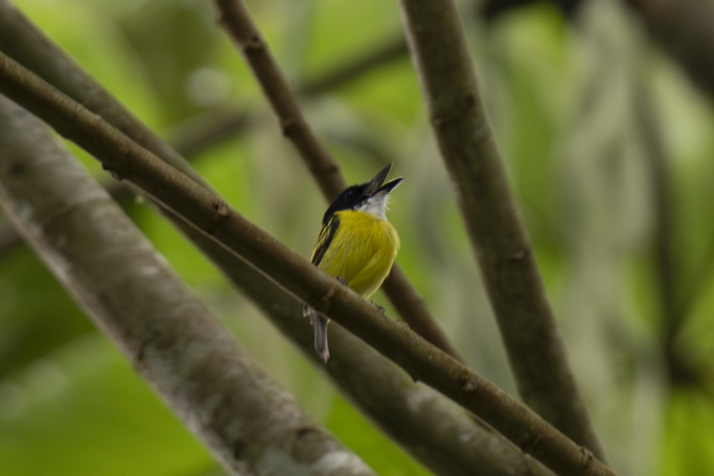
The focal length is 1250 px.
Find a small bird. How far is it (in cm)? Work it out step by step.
Pixel: (356, 243)
Edge pixels: (318, 353), (390, 164)
Apparent size = √((390 − 318)² + (353 − 164)²) = 202 px
Physical size ≈ 9.3 cm
Distance from the camera = focal length × physical size / apparent size = 1250 × 9.3 / 202 = 57.5 cm
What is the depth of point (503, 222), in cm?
49.6
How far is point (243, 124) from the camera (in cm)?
78.7
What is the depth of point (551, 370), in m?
0.508
